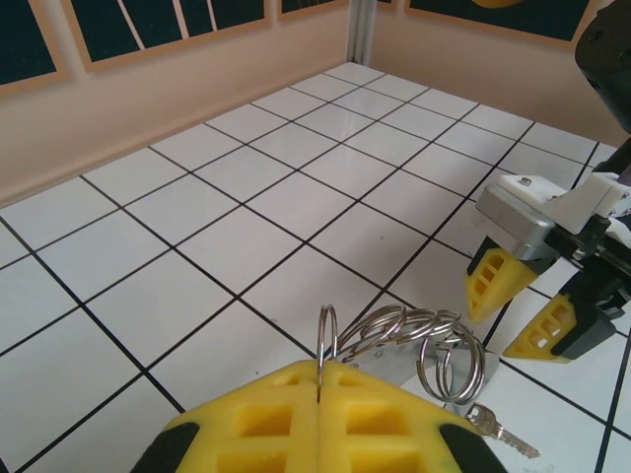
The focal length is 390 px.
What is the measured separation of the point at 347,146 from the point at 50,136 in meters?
0.40

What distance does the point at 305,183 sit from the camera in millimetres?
505

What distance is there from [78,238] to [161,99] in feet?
0.89

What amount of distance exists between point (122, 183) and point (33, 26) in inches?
7.52

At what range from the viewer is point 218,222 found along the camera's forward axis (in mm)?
445

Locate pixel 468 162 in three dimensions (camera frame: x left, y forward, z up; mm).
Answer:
(-224, 561, 111)

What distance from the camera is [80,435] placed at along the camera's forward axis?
27.3 cm

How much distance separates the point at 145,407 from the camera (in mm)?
289

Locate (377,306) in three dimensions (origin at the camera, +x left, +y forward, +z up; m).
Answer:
(-0.060, 0.366, -0.064)

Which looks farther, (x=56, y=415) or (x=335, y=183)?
(x=335, y=183)

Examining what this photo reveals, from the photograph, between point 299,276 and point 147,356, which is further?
point 299,276

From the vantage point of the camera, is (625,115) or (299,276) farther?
(299,276)

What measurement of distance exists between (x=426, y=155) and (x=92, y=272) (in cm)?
45.5

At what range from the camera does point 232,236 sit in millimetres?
428

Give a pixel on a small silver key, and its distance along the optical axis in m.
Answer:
[498, 427], 0.282 m

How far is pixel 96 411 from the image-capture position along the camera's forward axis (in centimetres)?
28.6

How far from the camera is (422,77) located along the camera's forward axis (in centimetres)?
83.8

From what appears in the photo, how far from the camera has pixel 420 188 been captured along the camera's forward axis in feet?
1.66
